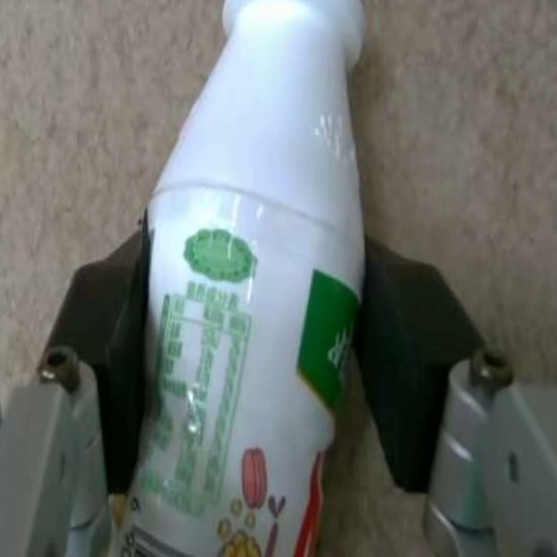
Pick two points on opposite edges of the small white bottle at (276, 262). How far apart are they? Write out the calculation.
Real size ≈ 4.7 cm
Edge pixels: (143, 247), (364, 272)
Apparent size = sqrt((364 - 143)^2 + (272 - 247)^2) = 222 px
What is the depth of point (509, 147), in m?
0.122
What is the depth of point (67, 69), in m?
0.155
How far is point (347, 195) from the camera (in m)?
0.105
